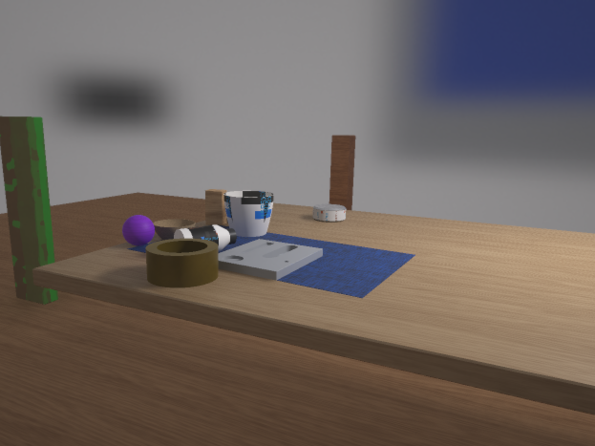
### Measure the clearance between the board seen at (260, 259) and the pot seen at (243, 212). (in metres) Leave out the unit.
0.07

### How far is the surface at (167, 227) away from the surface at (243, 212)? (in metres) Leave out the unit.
0.16

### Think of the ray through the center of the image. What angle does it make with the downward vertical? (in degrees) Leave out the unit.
79

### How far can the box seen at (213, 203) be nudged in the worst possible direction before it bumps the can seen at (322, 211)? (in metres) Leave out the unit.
0.23

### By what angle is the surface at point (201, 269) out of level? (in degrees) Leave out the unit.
90

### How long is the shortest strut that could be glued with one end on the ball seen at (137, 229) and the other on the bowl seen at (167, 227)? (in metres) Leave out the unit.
0.01

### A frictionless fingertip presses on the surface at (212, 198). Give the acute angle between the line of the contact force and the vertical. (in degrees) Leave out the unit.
90

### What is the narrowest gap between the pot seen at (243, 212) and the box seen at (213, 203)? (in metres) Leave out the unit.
0.05

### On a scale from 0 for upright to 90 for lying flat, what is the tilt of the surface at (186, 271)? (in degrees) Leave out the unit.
0

